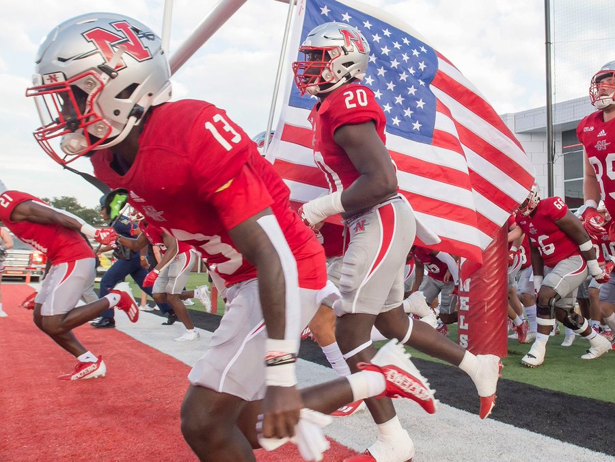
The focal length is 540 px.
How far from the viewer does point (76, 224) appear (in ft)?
17.3

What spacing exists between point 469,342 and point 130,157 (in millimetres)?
4074

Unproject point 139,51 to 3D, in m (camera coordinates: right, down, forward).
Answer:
(-0.63, -0.67, 2.01)

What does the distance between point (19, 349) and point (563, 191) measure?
880 inches

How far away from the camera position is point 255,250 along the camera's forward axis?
170 centimetres

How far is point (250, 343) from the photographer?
1885 mm

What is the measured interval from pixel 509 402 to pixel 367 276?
1981 millimetres

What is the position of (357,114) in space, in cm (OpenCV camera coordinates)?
(25, -58, 271)

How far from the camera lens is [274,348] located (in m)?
1.67

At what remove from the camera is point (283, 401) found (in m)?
1.60

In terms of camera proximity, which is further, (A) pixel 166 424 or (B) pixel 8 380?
(B) pixel 8 380

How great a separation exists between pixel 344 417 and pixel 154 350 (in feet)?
11.4

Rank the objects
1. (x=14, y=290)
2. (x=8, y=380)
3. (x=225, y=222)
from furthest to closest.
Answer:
1. (x=14, y=290)
2. (x=8, y=380)
3. (x=225, y=222)

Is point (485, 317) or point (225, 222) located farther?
point (485, 317)

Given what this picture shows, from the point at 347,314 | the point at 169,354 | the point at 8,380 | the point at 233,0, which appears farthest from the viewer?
the point at 233,0

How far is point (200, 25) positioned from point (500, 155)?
5.51m

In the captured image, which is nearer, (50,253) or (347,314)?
(347,314)

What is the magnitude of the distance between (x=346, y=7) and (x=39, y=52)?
392 cm

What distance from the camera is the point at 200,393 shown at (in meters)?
1.84

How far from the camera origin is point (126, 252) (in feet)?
25.6

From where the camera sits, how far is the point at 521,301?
8.03 m

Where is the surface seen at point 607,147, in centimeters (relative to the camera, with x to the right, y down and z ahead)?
(214, -59, 384)

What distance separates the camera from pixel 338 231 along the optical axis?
164 inches
